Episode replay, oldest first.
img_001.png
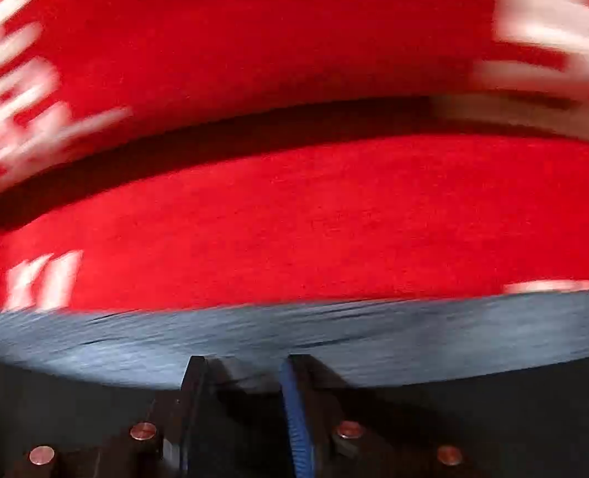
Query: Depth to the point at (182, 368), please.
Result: 10.5 centimetres.
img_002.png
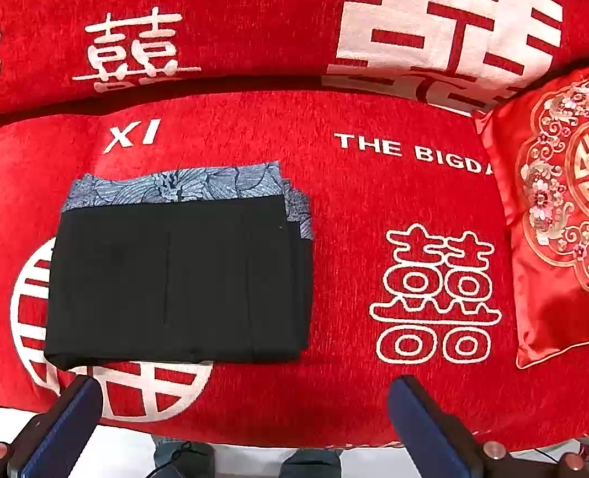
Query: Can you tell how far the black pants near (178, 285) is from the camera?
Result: 30.7 centimetres.
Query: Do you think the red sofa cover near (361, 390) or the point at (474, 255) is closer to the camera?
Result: The red sofa cover near (361, 390).
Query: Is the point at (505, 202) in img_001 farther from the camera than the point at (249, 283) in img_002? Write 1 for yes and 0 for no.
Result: 0
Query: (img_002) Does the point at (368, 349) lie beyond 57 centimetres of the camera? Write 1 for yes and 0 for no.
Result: 0
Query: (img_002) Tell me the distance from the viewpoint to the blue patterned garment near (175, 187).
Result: 34.2 centimetres.
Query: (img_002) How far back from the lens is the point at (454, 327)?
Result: 38.4 centimetres.
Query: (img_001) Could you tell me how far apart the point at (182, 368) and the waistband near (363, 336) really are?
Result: 6.1 centimetres.
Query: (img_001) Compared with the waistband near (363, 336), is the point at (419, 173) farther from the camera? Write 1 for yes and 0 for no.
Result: 1
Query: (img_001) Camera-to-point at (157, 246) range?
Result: 15.6 centimetres.
